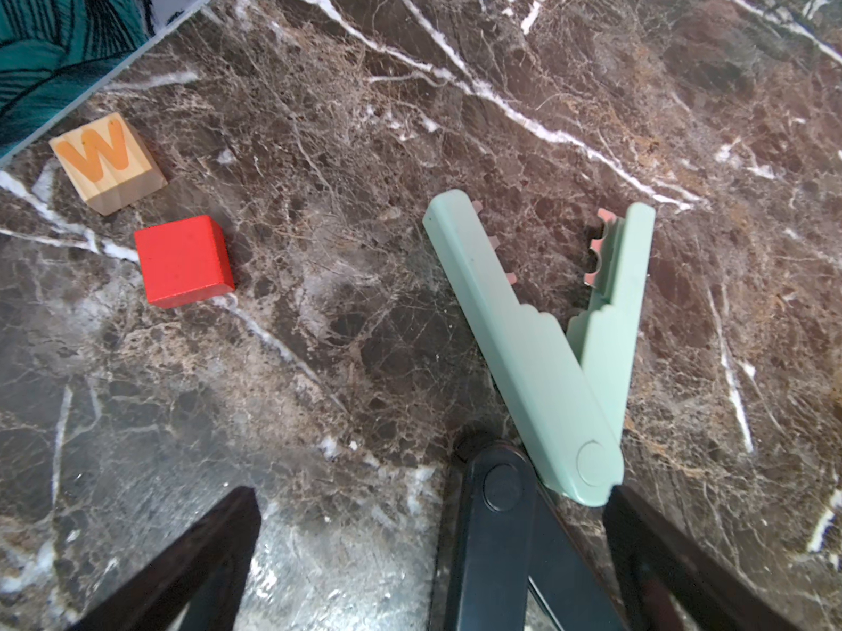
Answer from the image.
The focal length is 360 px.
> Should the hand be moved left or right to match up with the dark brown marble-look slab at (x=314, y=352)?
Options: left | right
left
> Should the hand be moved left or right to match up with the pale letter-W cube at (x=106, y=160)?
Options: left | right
left
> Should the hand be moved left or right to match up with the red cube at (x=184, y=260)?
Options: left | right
left
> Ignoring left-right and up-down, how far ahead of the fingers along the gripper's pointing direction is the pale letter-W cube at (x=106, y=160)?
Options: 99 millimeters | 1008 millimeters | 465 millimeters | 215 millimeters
99 millimeters
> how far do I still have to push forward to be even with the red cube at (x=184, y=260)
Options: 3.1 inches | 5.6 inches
3.1 inches
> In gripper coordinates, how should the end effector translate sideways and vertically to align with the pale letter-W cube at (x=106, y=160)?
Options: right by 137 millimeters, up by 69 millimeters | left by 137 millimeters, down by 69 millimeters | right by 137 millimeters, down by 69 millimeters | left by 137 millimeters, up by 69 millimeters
left by 137 millimeters, up by 69 millimeters
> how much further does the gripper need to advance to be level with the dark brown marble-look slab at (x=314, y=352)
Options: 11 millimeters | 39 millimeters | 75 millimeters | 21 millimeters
75 millimeters
